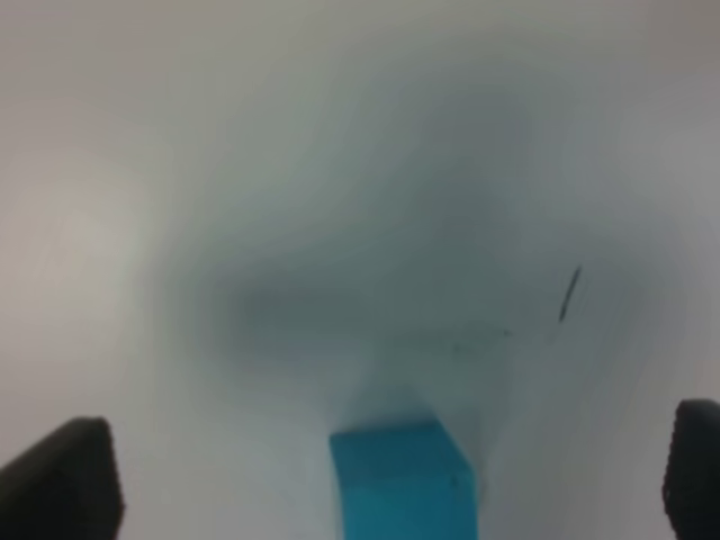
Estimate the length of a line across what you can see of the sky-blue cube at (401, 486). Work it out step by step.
True size ≈ 4.0 cm
Endpoints: (340, 495), (474, 477)
Size in the image = √((474 - 340)² + (495 - 477)²) = 135 px
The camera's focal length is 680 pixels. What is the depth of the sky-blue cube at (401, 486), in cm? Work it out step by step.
Depth = focal length × true size / size in the image = 680 × 4.0 / 135 = 20.1 cm
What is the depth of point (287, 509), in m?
0.232
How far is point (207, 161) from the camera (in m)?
0.213
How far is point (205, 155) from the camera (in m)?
0.213
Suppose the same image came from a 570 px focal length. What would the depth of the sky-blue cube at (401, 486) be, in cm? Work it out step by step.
Depth = focal length × true size / size in the image = 570 × 4.0 / 135 = 16.9 cm
